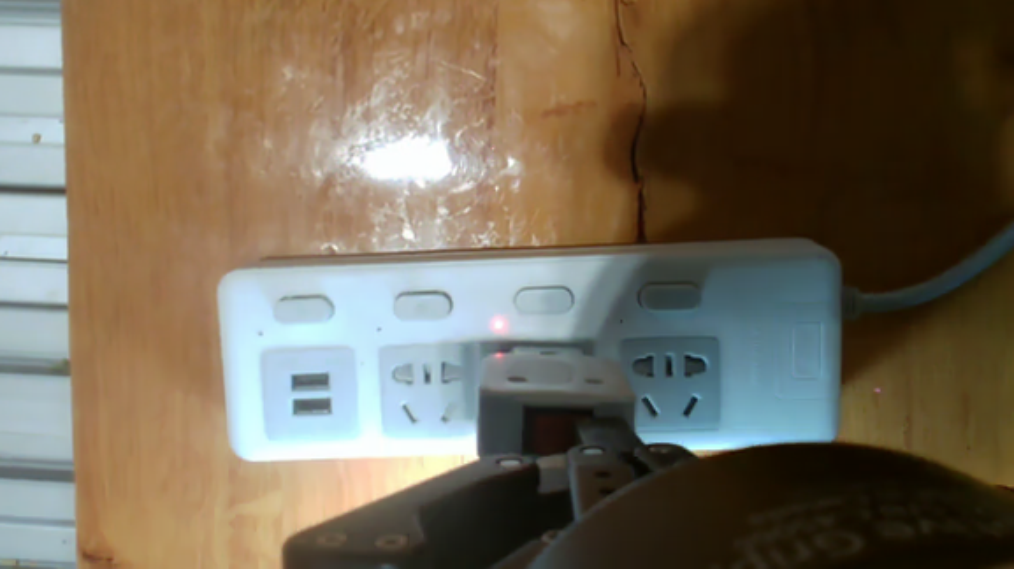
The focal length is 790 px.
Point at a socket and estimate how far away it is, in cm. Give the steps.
Pixel: (672, 364)
Edges: (670, 338), (670, 429)
Apparent span = 429 − 338 = 91 px
Real span ≈ 3.2 cm
Distance = focal length × real span / apparent span = 790 × 3.2 / 91 = 27.8 cm
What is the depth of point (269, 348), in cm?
28.3
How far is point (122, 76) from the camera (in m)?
0.306
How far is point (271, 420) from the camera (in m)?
0.286
